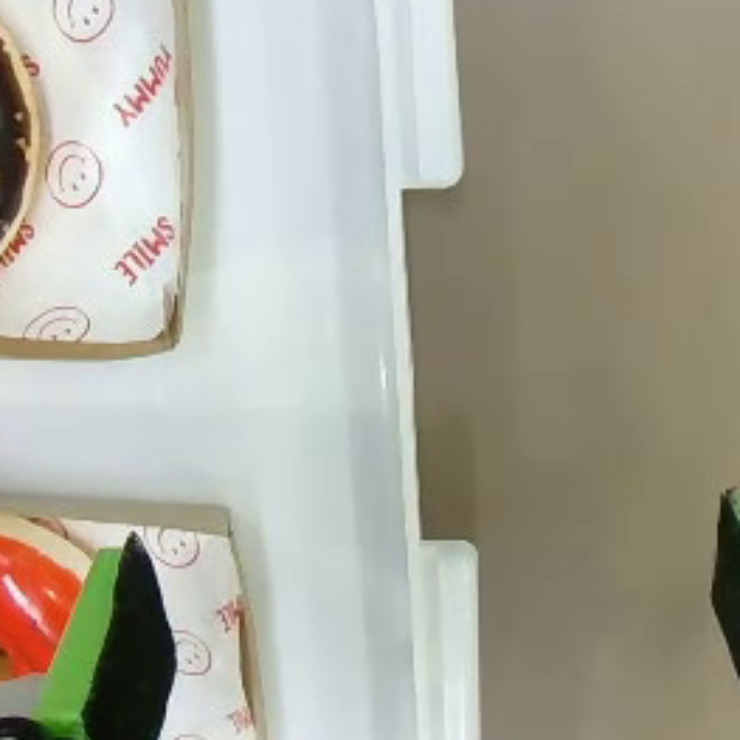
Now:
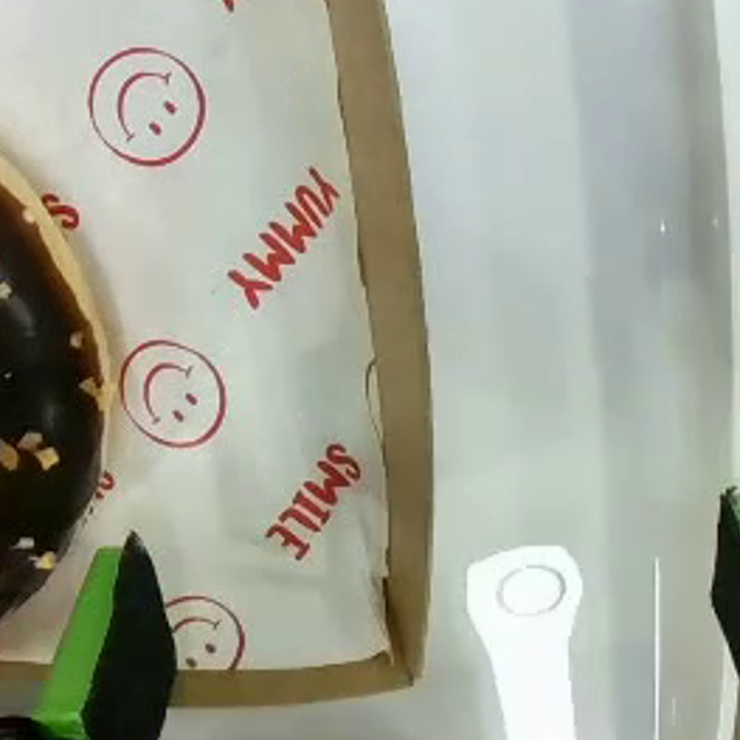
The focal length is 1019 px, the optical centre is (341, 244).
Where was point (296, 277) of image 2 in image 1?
[150, 110]
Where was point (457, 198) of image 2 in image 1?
[242, 72]
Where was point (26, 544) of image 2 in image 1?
out of view
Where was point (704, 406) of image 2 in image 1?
[381, 215]
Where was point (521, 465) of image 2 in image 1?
[273, 248]
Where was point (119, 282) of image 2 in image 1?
[53, 102]
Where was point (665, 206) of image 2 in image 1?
[360, 87]
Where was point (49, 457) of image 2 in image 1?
out of view
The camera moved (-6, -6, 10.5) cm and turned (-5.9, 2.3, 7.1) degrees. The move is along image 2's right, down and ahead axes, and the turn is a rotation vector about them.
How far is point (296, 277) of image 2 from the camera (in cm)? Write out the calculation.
Match in image 1: (150, 110)
Lens distortion: small
Without the rotation = (150, 110) rotated by (5.9, -2.3, -7.1) degrees = (81, 28)
Disparity in y = 28 - 277 = -249 px
Pixels from centre = 28 - 244 = -216 px
Depth = (focal length * move down - pixels from centre * move ahead) / disparity = (1019 * (-6) - (-216) * 10.5) / (-249) = (-6114 - (-2268)) / (-249) = -3846 / (-249) = 15.4 cm
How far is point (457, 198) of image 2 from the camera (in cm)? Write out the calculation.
Match in image 1: (242, 72)
Lens distortion: small
Without the rotation = (242, 72) rotated by (5.9, -2.3, -7.1) degrees = (170, -22)
Disparity in x = 170 - 457 = -287 px
Pixels from centre = 170 - 341 = -171 px
Depth = (focal length * move right - pixels from centre * move ahead) / disparity = (1019 * (-6) - (-171) * 10.5) / (-287) = (-6114 - (-1795.5)) / (-287) = -4318.5 / (-287) = 15.0 cm
